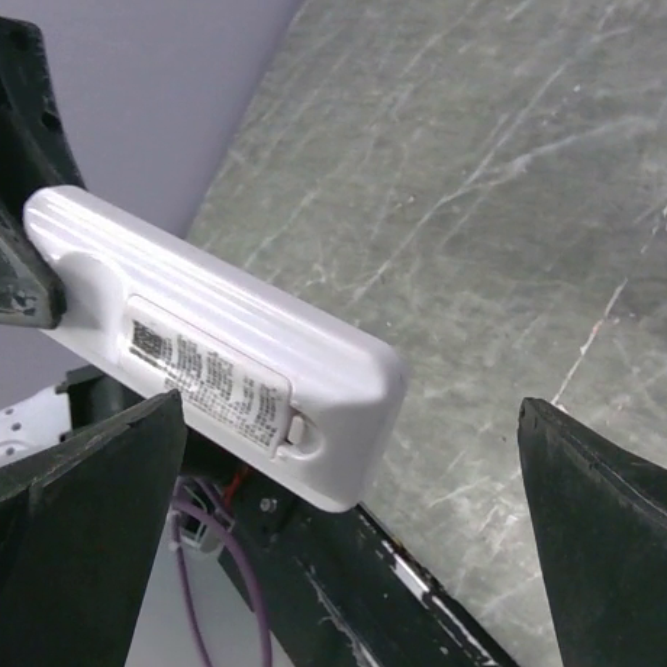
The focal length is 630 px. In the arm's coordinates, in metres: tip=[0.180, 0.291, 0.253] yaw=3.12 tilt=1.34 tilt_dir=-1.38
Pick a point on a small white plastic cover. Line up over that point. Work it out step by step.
Small white plastic cover: pixel (290, 383)
Going straight down, the gripper lands at: (348, 409)
Gap right in the picture ≈ -0.010 m
Gap up in the picture ≈ 0.007 m
Picture right, in the arm's axes = (cos(yaw), sin(yaw)) = (cos(3.12), sin(3.12)) = (-1.000, 0.022)
Picture up, in the arm's axes = (-sin(yaw), cos(yaw)) = (-0.022, -1.000)
Move = gap right × picture right + gap up × picture up = -0.010 × (-1.000, 0.022) + 0.007 × (-0.022, -1.000) = (0.010, -0.007) m
New position = tip + move = (0.180, 0.291) + (0.010, -0.007) = (0.190, 0.284) m
Distance to move = √(0.010² + (-0.007)²) = 0.012 m
Lined up before the move (within 0.02 m)? 0.012 < 0.02, so yes
